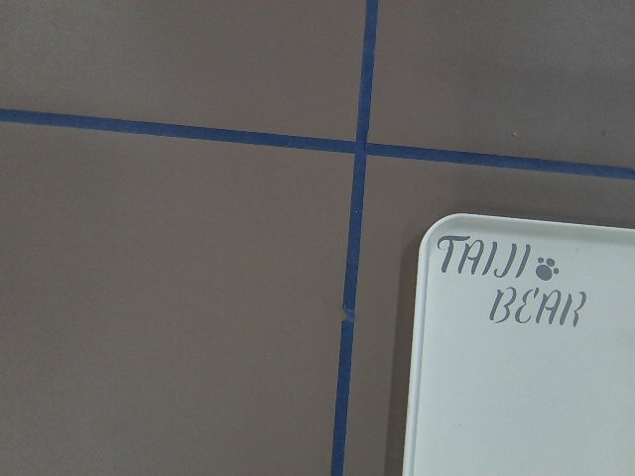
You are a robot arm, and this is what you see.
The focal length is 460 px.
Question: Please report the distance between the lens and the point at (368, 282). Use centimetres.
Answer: 37.4 centimetres.

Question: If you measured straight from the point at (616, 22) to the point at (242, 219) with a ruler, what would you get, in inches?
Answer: 14.2 inches.

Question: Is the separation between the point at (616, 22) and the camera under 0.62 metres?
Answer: Yes.

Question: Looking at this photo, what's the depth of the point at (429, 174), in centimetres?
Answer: 38.0 centimetres.

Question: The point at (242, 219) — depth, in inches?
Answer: 14.5 inches.

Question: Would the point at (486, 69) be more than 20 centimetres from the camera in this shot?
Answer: Yes.

